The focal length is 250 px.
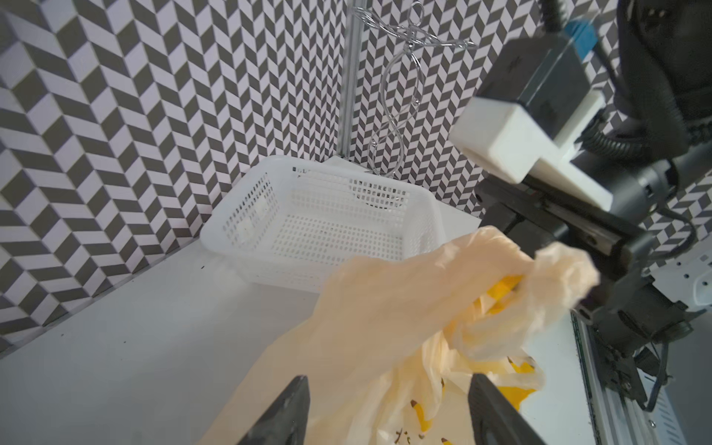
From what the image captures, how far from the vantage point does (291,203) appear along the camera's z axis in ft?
1.83

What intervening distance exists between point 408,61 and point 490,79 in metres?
0.64

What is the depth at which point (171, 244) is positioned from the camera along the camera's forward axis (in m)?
0.44

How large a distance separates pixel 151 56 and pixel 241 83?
133mm

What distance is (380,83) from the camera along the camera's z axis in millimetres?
682

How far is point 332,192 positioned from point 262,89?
22.3 cm

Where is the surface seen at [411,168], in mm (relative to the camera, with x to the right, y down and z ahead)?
(121, -195, 775)

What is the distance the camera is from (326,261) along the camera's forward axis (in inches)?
18.82

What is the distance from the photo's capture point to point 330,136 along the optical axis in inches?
29.51

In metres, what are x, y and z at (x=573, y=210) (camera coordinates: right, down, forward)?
(0.113, -0.013, 0.141)

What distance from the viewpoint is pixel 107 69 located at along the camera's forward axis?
0.29 metres

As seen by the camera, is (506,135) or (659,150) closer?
(506,135)

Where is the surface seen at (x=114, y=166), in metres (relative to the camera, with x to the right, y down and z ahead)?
(-0.341, -0.085, 0.328)

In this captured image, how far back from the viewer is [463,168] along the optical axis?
0.71m

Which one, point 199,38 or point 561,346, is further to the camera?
point 561,346

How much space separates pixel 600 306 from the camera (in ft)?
0.46

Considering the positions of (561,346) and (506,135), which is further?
(561,346)

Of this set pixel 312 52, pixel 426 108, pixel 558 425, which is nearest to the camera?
pixel 558 425

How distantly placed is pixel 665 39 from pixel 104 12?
46.8 centimetres

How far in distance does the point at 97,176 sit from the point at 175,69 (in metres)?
0.17

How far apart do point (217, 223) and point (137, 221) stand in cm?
13.3

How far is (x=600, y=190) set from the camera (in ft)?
0.42

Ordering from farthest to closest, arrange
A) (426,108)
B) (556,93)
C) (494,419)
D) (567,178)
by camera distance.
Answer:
(426,108)
(567,178)
(556,93)
(494,419)
